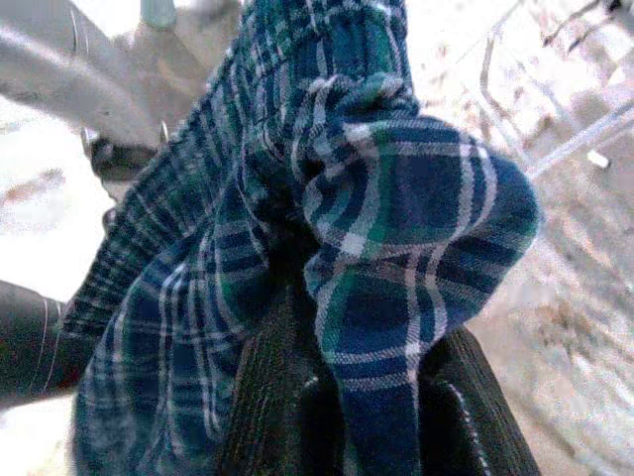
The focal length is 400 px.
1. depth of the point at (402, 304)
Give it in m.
0.061
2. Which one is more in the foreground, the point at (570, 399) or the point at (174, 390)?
point at (174, 390)
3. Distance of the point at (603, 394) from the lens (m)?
0.963
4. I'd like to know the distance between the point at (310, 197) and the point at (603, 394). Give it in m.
1.195
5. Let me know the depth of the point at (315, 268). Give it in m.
0.066
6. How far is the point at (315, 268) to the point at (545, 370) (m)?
1.080
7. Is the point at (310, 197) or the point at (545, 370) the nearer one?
point at (310, 197)
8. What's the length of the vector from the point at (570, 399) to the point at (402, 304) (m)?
1.118
